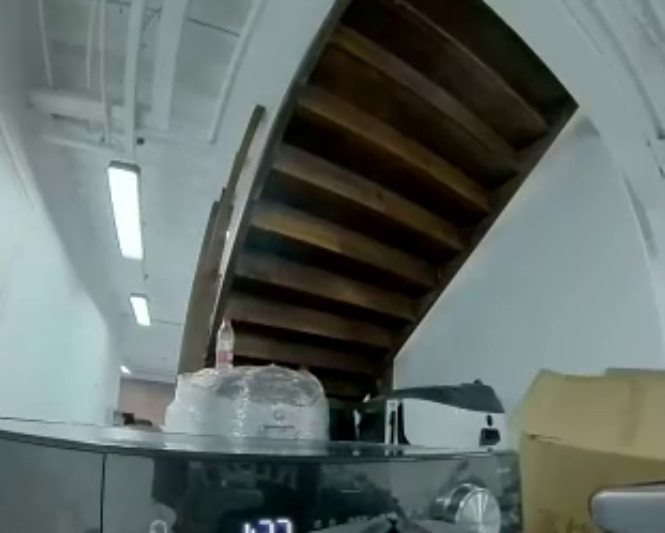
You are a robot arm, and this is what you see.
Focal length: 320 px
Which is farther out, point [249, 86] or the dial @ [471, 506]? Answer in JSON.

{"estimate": "point [249, 86]"}

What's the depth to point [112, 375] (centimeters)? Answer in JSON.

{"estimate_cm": 373.9}

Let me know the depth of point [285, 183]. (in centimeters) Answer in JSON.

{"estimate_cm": 155.6}

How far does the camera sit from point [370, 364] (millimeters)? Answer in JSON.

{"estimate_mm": 2299}

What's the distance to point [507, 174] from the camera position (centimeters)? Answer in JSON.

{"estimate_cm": 166.8}

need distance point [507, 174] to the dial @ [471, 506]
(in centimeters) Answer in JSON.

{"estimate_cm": 184.2}

